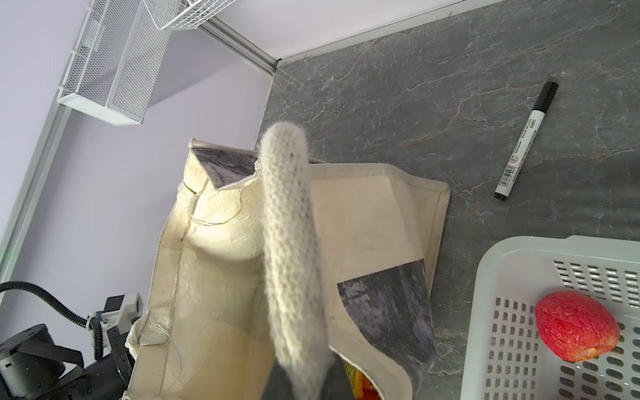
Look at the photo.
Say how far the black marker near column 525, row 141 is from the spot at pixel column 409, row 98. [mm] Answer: 186
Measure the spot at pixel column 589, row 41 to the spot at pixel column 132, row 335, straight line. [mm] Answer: 590
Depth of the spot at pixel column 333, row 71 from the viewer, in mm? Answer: 669
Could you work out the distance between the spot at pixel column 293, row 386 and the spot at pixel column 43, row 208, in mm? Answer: 700
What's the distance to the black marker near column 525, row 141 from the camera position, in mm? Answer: 388
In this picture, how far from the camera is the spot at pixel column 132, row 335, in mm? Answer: 362
